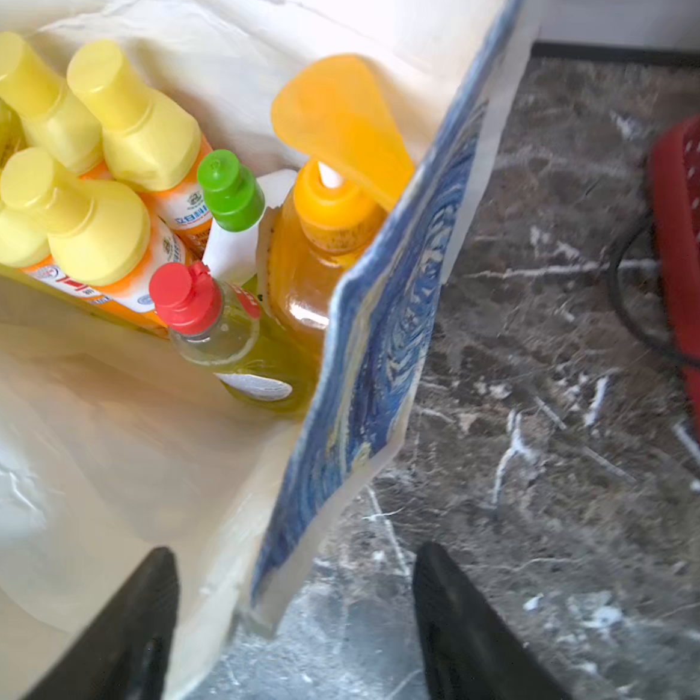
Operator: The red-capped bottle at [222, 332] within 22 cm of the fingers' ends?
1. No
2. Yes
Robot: 2
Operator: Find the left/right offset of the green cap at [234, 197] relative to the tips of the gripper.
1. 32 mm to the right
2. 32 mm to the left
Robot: 2
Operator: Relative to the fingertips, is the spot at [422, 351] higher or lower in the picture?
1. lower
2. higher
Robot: 2
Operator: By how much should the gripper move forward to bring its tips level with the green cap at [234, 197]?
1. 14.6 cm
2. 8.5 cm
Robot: 1
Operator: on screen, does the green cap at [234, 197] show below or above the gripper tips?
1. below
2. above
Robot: 2
